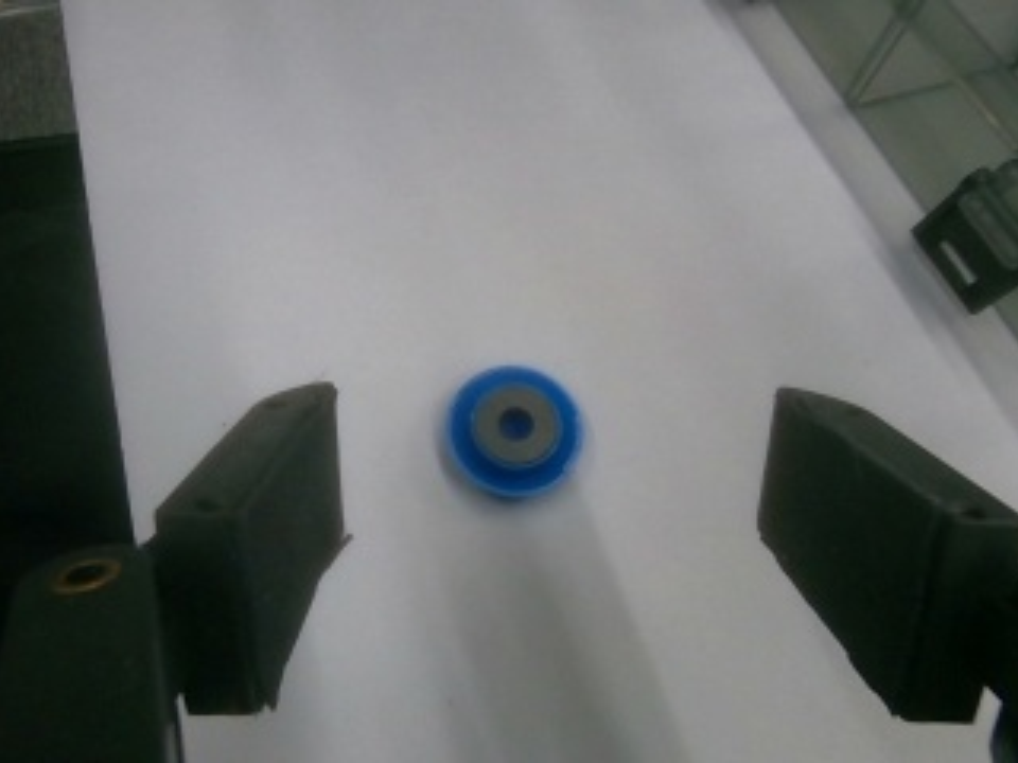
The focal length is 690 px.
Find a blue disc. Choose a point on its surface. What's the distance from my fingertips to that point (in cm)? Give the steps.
Where the fingertips would meet: at (542, 435), depth ≈ 11.2 cm
Blue disc: at (516, 433), depth ≈ 14.8 cm
Ahead = object depth − fingertip depth = 14.8 − 11.2 = 3.6 cm
Right of the fingertips ≈ -0.3 cm
Down from the fingertips ≈ 0.2 cm
Distance = √(ahead² + right² + down²) = √(3.6² + (-0.3)² + 0.2²) = 3.6 cm
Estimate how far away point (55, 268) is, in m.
0.220
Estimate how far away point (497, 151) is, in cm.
18.6
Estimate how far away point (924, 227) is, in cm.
17.4
